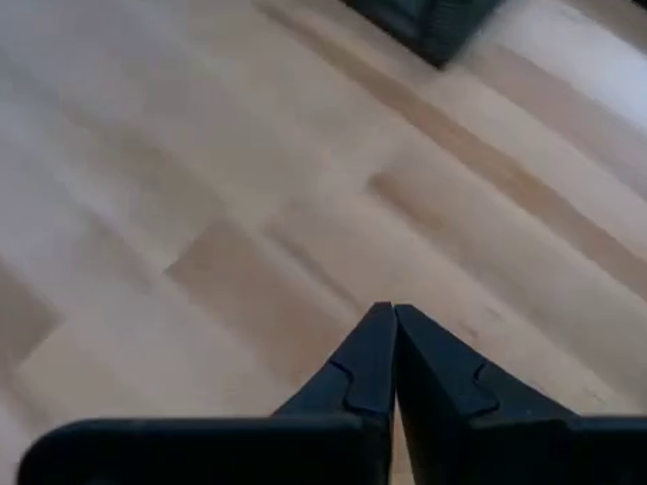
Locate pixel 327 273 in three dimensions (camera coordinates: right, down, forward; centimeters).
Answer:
(0.2, 1.4, 21.1)

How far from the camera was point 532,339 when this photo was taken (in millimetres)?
199

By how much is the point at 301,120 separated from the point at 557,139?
0.131m

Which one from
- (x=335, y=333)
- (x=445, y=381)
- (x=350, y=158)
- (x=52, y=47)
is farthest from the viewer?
(x=52, y=47)

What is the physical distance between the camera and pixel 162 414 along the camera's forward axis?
0.651 feet

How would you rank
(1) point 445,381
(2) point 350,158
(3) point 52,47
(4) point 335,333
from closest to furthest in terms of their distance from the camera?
(1) point 445,381
(4) point 335,333
(2) point 350,158
(3) point 52,47

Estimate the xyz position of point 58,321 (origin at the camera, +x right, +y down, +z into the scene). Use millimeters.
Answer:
(-119, 35, 212)

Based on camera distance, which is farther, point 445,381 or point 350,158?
point 350,158

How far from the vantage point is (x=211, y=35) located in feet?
0.817

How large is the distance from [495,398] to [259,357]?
0.153 meters

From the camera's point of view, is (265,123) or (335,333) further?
(265,123)

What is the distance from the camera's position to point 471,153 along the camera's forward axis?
0.736 ft

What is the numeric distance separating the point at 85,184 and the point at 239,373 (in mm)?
119

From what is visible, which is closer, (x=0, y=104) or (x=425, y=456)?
(x=425, y=456)

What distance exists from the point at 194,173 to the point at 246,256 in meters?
0.050

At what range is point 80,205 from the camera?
0.741 ft

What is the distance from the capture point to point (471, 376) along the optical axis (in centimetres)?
6.8

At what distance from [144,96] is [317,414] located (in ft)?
0.741

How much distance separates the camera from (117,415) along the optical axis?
7.84 inches

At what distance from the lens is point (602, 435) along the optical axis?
1.30 inches

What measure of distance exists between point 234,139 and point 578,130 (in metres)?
0.176

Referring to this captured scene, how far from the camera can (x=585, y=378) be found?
7.61 inches

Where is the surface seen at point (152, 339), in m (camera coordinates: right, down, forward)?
(-0.075, 0.043, 0.207)
